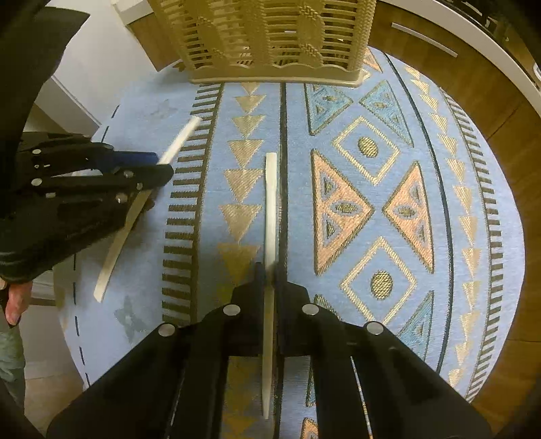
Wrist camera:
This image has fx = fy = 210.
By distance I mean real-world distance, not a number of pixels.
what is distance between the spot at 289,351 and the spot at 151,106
roughly 10.5 inches
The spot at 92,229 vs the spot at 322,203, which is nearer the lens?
the spot at 92,229
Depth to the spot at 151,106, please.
roughly 7.5 inches
